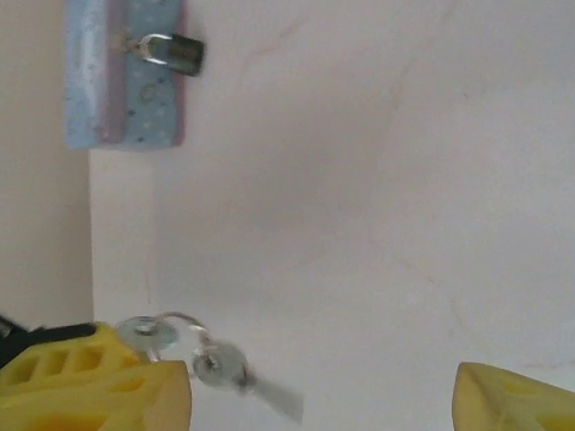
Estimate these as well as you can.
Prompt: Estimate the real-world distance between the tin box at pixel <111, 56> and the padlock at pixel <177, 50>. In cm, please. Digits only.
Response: 5.6

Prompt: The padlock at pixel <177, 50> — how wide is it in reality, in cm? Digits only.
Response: 2.7

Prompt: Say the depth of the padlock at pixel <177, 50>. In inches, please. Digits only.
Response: 16.5

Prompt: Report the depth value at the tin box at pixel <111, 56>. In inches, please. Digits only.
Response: 16.1

